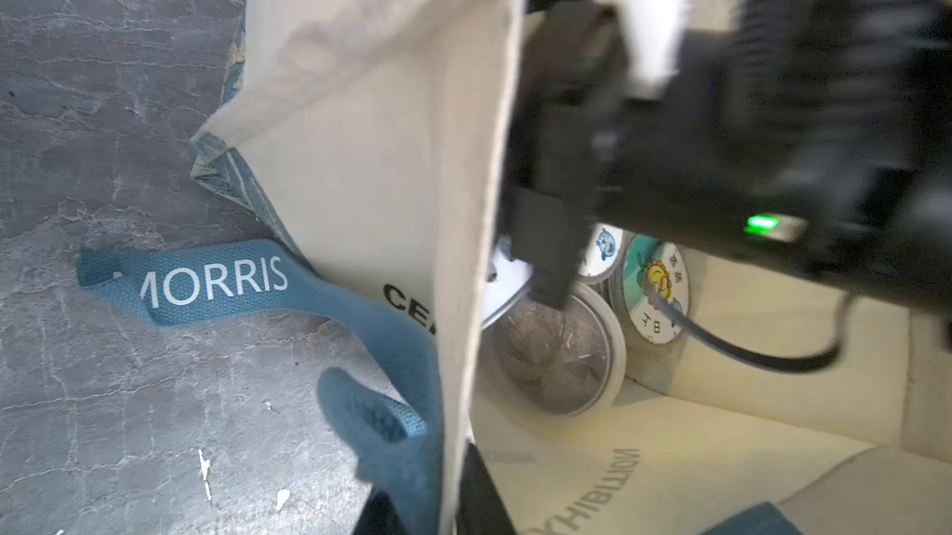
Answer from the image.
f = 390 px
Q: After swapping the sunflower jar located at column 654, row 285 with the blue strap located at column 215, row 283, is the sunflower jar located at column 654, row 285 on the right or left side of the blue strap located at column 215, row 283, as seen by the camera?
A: Left
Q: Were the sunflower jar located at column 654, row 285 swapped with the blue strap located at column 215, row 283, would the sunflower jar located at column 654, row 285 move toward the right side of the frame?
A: No
